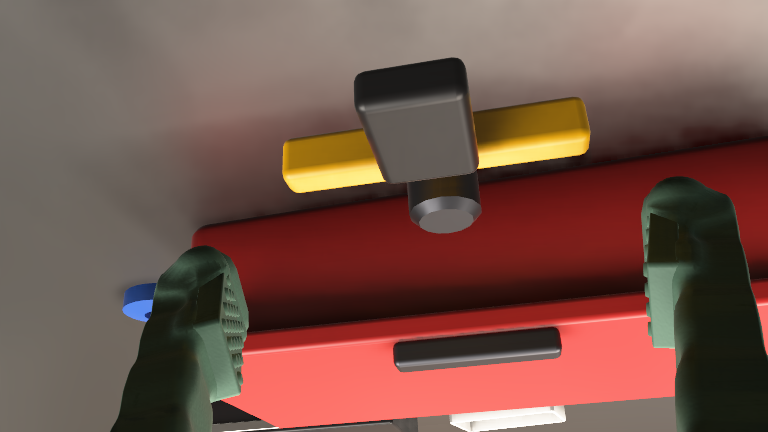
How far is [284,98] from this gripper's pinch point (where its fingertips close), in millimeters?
64

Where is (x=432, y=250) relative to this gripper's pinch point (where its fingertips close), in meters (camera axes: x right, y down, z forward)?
(0.004, 0.001, 0.064)

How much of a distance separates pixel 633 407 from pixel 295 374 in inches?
20.48

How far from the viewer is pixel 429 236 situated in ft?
0.78

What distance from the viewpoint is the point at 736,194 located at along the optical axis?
21.9cm

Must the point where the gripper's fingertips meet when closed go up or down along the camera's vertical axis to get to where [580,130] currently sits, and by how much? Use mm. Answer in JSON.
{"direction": "up", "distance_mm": 26}

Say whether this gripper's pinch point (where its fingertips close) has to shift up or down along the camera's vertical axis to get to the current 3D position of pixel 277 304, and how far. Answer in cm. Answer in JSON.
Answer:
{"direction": "down", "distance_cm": 2.0}

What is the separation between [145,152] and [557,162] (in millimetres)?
135

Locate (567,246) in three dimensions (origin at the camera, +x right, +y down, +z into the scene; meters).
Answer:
(0.059, 0.010, 0.225)

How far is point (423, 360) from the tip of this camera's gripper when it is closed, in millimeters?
49

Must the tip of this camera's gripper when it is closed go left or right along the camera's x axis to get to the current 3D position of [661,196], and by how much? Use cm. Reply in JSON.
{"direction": "right", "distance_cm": 4.7}

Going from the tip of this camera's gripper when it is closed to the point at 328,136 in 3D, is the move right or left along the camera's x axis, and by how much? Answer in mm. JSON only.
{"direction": "left", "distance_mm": 24}

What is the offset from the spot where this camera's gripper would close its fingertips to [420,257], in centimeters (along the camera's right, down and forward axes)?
(0.0, 0.4, 6.4)

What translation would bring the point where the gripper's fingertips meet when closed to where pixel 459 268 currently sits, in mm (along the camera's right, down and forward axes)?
(12, 7, 59)

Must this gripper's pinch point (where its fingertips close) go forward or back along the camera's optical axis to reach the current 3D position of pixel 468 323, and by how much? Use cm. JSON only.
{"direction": "forward", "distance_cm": 3.8}

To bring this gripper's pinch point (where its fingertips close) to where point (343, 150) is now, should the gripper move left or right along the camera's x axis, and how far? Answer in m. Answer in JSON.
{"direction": "left", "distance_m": 0.021}

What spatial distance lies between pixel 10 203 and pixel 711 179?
236 millimetres

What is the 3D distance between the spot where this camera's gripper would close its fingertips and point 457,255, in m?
0.06

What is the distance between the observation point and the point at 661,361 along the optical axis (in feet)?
0.83

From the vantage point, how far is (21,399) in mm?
521
